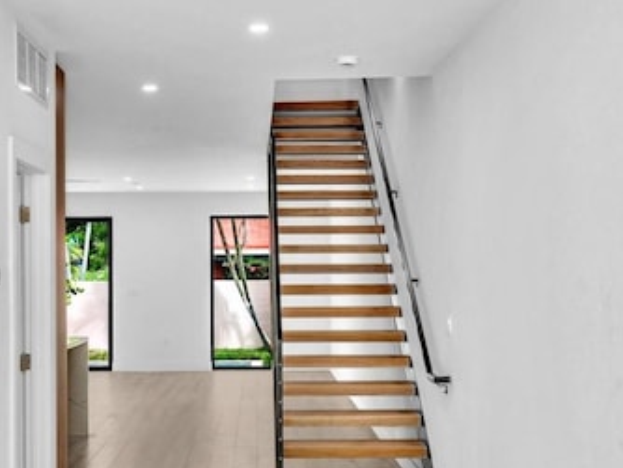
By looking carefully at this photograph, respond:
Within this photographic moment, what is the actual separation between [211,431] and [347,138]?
3.05 meters

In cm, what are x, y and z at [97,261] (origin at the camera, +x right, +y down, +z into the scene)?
(-318, 41, 1289)

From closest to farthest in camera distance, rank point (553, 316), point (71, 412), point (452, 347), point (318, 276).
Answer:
point (553, 316) < point (452, 347) < point (71, 412) < point (318, 276)

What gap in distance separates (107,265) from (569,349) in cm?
1054

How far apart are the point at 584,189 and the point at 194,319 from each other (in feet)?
34.0

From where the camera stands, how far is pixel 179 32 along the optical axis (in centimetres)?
426

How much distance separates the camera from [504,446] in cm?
392

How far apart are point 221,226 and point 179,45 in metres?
8.57

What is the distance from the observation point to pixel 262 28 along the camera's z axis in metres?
4.25

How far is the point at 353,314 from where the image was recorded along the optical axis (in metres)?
6.50

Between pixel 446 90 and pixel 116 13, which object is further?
pixel 446 90

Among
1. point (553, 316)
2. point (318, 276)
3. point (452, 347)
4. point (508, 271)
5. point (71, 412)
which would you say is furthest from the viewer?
point (318, 276)

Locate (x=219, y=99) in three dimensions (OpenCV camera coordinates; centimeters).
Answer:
(-63, -91, 601)

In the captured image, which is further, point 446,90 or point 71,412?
point 71,412

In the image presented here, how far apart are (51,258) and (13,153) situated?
862mm

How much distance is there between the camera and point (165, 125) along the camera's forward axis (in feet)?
23.2

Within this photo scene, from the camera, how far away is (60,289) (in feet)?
15.7

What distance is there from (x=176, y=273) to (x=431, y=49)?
863 centimetres

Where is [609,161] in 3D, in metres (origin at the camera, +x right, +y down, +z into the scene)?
(0.89, -0.21, 2.75)

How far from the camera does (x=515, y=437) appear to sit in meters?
3.74

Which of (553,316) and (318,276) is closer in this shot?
(553,316)

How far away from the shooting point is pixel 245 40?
4.45 metres

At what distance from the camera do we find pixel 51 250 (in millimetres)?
4422
